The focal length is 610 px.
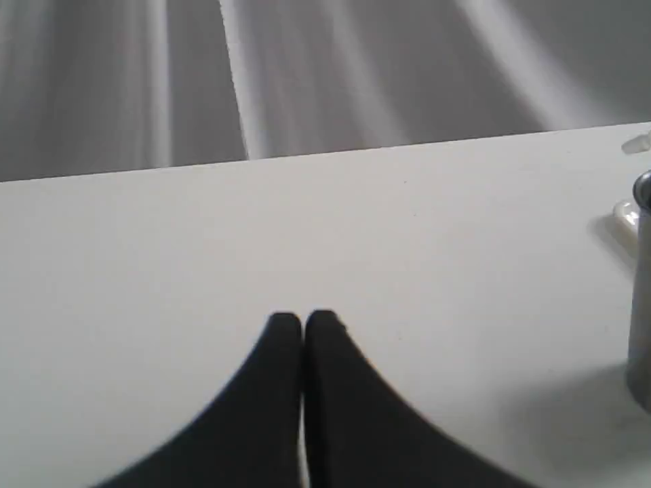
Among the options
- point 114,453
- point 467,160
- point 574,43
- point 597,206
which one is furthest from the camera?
point 574,43

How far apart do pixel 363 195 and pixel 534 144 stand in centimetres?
21.4

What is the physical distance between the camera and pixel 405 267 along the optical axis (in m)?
0.483

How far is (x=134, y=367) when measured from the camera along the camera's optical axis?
15.95 inches

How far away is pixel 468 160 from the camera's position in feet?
2.117

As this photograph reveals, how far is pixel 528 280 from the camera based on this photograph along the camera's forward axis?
0.458m

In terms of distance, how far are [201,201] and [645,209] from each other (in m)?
0.409

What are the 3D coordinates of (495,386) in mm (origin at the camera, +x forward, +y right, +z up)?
(370, 99, -83)

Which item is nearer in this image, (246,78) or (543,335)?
(543,335)

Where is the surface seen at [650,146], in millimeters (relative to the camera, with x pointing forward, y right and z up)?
(637, 329, 100)

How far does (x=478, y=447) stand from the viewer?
0.337 meters

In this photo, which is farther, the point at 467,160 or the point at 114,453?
the point at 467,160

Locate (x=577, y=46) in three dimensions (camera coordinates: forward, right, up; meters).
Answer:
(0.930, 0.378, 0.298)

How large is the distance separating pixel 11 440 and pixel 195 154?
677mm

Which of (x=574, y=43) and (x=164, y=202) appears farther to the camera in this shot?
(x=574, y=43)

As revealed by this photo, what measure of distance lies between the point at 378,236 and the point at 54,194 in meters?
0.355

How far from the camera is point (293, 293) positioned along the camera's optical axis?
463mm

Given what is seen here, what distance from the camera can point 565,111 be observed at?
955 millimetres

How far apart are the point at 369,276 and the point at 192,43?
61.4 centimetres

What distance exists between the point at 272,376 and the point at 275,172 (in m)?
0.576

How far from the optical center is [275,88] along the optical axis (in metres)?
0.961

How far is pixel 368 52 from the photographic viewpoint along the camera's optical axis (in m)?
0.953

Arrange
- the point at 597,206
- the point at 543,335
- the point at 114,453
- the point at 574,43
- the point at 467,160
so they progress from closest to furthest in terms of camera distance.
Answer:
the point at 114,453, the point at 543,335, the point at 597,206, the point at 467,160, the point at 574,43
